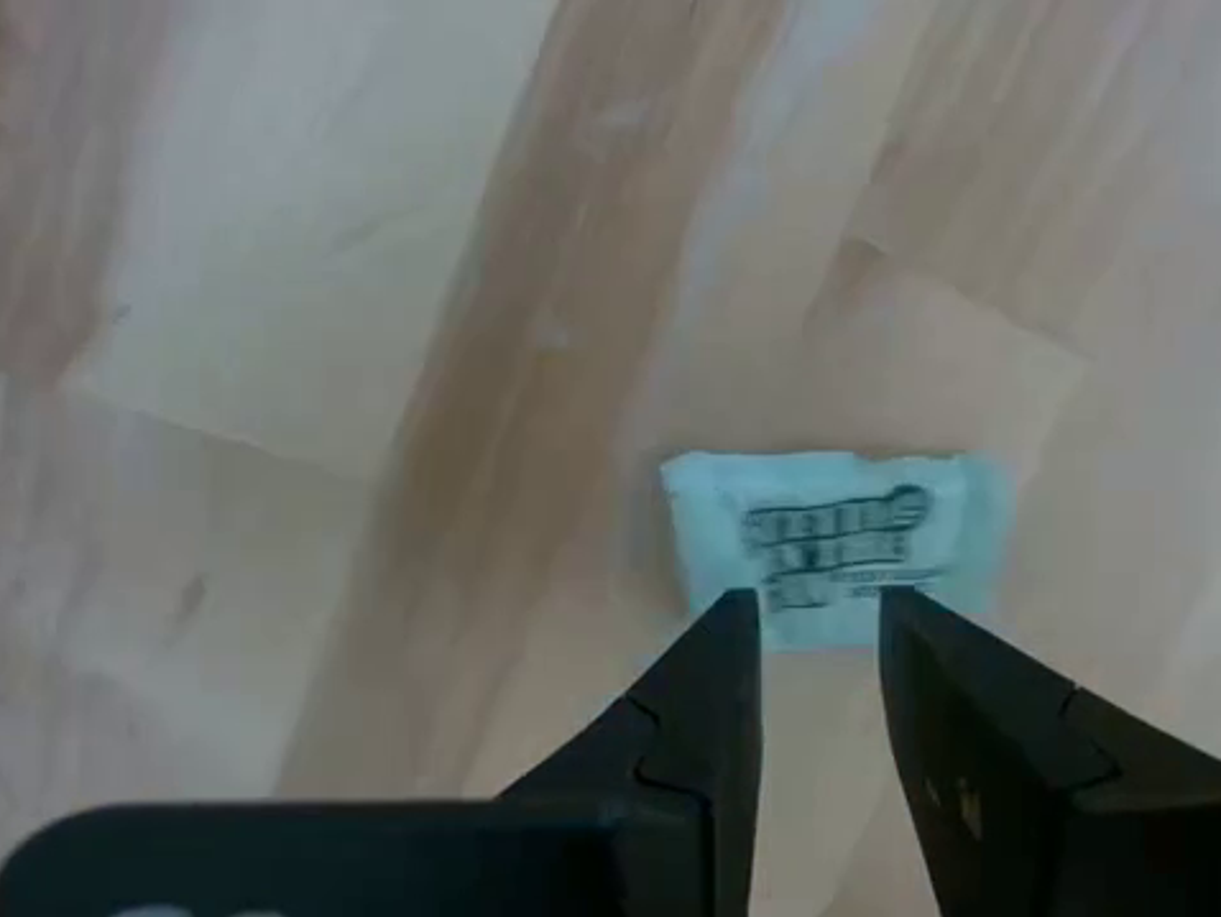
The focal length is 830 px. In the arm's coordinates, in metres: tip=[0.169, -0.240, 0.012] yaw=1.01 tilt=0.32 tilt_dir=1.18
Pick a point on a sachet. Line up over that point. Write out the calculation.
Sachet: at (836, 532)
Where the gripper would land: (759, 553)
Error right in the picture ≈ 0.013 m
Error up in the picture ≈ 0.002 m
Picture right, in the arm's axes = (cos(yaw), sin(yaw)) = (cos(1.01), sin(1.01)) = (0.532, 0.847)
Picture up, in the arm's axes = (-sin(yaw), cos(yaw)) = (-0.847, 0.532)
Move = error right × picture right + error up × picture up = 0.013 × (0.532, 0.847) + 0.002 × (-0.847, 0.532) = (0.005, 0.012) m
Target = tip + move = (0.169, -0.240) + (0.005, 0.012) = (0.174, -0.228) m
Length of the move = √(0.005² + 0.012²) = 0.013 m
Lined up before moving (within 0.02 m)? 0.013 < 0.02, so yes
